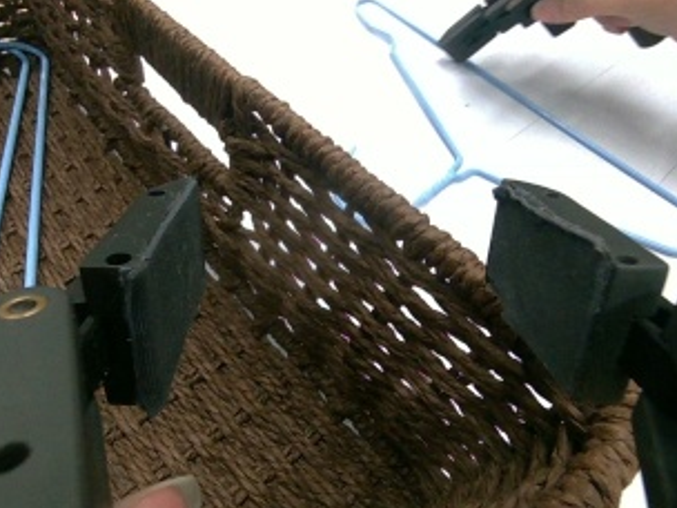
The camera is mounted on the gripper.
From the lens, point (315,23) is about 406 millimetres away.
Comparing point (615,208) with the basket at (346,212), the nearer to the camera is the basket at (346,212).
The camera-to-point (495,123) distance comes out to 358 millimetres.
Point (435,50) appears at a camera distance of 407 millimetres.
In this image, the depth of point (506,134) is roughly 353 millimetres.
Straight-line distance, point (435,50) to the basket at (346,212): 312 millimetres.
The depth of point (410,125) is 343 millimetres.
